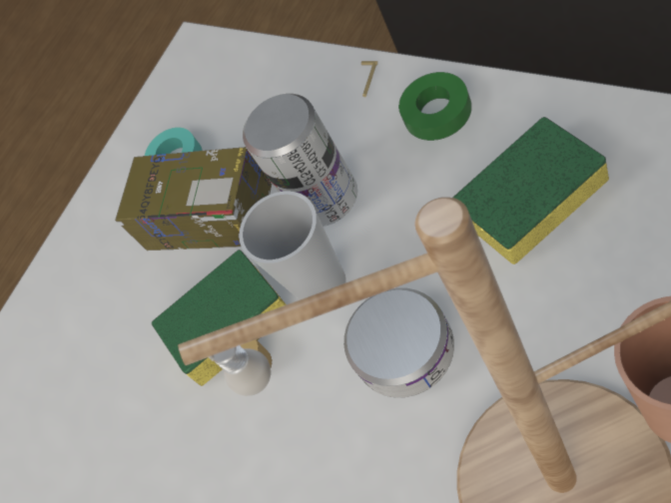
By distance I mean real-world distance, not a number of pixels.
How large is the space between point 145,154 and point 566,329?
0.470 meters

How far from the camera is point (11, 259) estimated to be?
7.461 ft

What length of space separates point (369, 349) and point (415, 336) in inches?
1.50

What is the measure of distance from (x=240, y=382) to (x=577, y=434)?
0.353 metres

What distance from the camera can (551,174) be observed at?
29.07 inches

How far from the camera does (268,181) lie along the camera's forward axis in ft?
2.846

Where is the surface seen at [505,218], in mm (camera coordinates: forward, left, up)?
(733, -138, 27)

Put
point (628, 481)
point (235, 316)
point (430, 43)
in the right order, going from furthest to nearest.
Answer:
point (430, 43), point (235, 316), point (628, 481)

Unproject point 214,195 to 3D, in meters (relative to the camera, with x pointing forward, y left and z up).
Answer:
(0.811, 0.110, 0.051)

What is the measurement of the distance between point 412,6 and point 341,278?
743 mm

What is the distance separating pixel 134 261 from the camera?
88.8cm

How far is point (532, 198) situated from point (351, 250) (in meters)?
0.168

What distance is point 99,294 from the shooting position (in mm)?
882

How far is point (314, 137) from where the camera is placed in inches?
29.13

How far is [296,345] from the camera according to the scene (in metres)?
0.778

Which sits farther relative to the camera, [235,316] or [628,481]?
[235,316]

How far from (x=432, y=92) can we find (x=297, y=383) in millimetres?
305

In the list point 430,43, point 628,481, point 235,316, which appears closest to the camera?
point 628,481

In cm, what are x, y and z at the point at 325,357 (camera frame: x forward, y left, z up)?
(76.3, 0.9, -9.1)

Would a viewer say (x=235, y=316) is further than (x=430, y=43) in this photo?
No

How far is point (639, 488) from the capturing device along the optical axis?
2.024ft

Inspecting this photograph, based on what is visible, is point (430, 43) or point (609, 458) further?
point (430, 43)

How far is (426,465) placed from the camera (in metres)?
0.688
